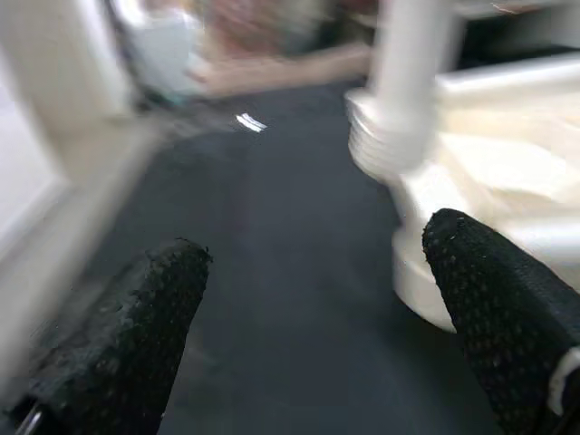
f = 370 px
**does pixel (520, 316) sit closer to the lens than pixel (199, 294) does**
Yes.

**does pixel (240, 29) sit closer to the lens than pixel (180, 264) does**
No.

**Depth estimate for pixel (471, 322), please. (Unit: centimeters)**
It's 7.7 cm away.

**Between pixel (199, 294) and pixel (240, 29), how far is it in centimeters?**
That's roughly 107.0 cm.

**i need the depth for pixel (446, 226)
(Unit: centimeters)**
Roughly 9.2 cm from the viewpoint.

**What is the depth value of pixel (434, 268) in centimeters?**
9.4 cm.

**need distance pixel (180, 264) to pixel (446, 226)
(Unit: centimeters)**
Roughly 6.5 cm in a straight line.

